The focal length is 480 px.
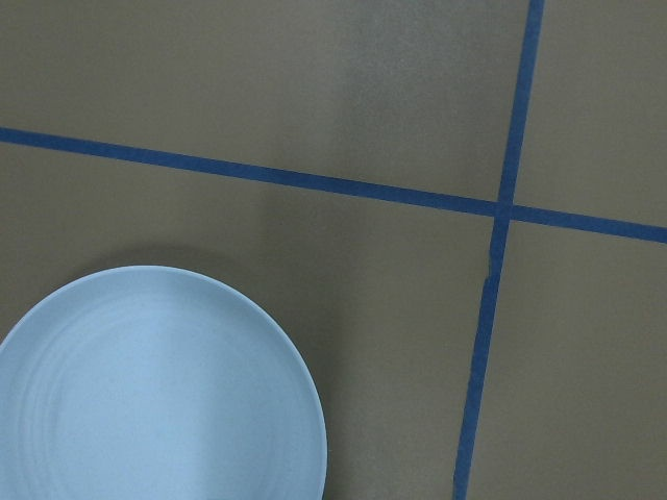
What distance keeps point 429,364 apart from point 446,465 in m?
0.067

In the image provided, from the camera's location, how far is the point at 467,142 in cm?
32.0

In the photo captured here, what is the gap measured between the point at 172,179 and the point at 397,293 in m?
0.171

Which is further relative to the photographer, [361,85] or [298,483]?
[361,85]

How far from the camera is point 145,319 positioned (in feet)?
1.045

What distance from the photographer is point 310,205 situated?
0.324 m

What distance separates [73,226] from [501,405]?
0.313m

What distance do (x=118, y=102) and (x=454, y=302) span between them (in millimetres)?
267

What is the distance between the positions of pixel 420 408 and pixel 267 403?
3.96 inches

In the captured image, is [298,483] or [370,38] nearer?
[298,483]

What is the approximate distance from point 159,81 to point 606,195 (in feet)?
1.013

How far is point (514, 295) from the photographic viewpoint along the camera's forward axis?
0.316 meters

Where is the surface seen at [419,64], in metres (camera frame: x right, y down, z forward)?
(0.057, -0.124, 0.323)

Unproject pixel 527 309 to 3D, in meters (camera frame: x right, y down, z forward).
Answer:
(0.126, 0.040, 0.315)

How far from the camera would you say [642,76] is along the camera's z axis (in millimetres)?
315

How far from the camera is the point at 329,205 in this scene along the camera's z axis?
324mm

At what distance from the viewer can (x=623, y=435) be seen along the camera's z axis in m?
0.311

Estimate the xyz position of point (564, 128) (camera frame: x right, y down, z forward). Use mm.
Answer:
(151, -79, 317)

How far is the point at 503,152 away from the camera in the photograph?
1.045ft

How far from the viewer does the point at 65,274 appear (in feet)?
1.091
